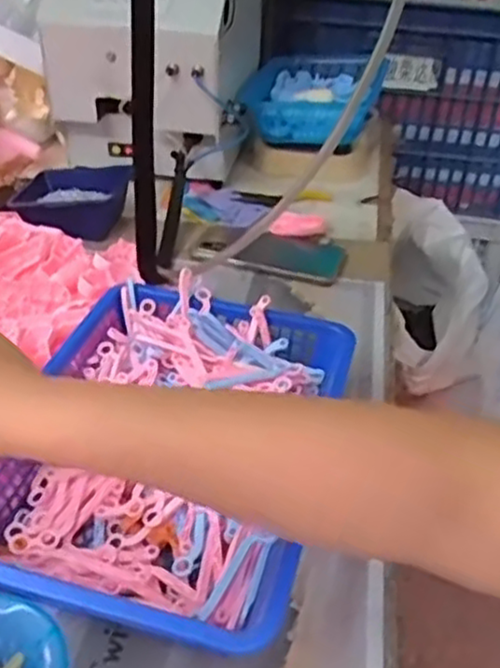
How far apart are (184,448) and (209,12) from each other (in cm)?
60.8

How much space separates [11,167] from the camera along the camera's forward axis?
93.5 centimetres

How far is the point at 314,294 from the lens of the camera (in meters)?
0.72

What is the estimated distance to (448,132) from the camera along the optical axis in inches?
54.06

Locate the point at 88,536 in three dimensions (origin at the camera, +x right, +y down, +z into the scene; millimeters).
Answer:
(-107, 134, 475)

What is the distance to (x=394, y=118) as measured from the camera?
53.81 inches

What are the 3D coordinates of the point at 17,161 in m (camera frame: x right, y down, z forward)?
(-0.308, -0.228, 0.929)

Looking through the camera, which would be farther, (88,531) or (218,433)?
(88,531)

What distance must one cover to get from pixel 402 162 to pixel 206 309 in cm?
97.3

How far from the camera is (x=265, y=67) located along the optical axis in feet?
3.40

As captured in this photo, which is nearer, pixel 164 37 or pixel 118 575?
pixel 118 575

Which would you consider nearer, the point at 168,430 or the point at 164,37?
the point at 168,430

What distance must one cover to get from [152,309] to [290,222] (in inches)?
10.52

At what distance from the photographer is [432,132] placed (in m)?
1.38

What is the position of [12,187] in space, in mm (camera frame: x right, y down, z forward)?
(-289, -178, 856)

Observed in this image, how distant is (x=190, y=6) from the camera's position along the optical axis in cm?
78.8

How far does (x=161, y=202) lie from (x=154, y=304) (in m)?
0.34

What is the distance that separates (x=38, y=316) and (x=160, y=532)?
0.23 m

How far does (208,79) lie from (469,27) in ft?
2.12

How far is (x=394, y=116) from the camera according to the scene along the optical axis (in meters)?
1.36

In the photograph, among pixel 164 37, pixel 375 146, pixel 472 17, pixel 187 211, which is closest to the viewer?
pixel 164 37

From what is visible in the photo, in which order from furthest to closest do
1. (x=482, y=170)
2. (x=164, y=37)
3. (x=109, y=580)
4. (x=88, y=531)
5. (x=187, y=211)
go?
(x=482, y=170), (x=187, y=211), (x=164, y=37), (x=88, y=531), (x=109, y=580)

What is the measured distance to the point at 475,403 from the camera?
109.6cm
